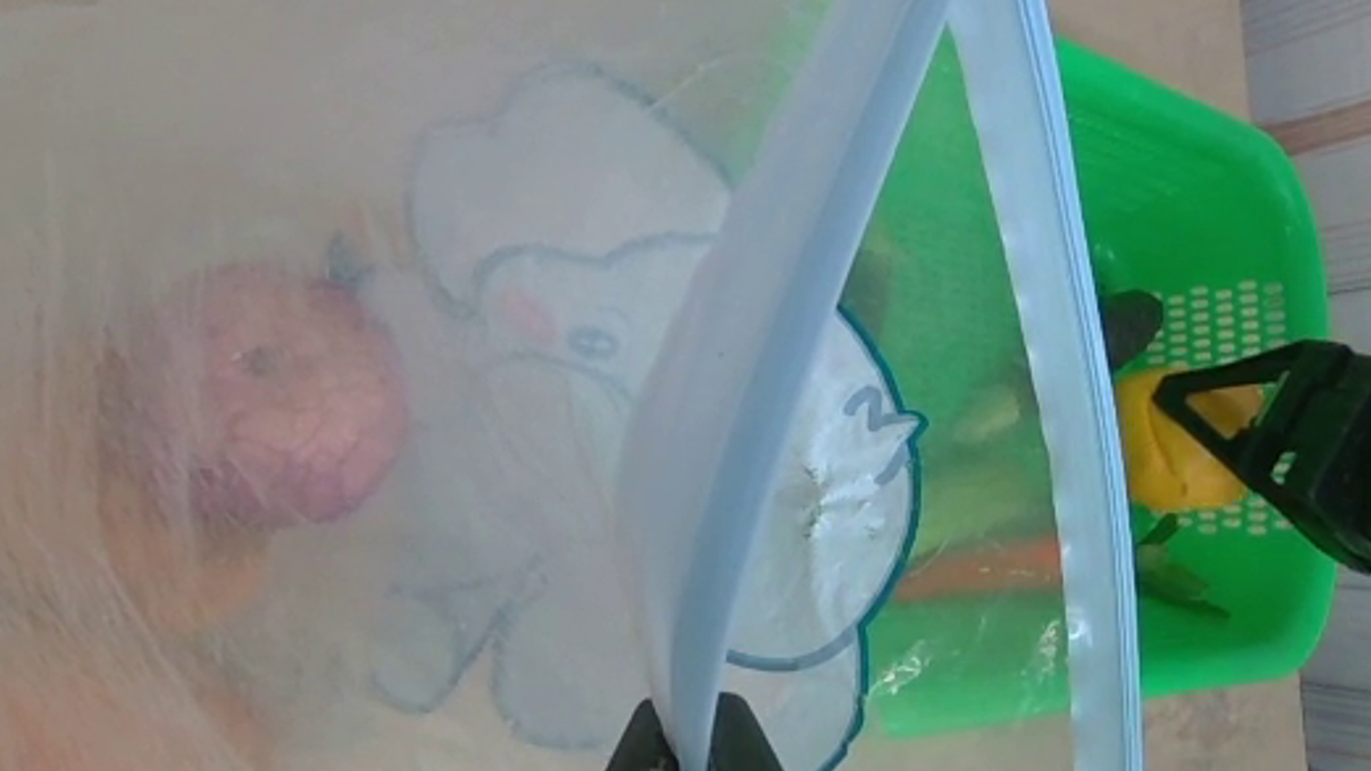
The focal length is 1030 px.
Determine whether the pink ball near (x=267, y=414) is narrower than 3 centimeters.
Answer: no
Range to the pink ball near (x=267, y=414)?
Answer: 12.2 inches
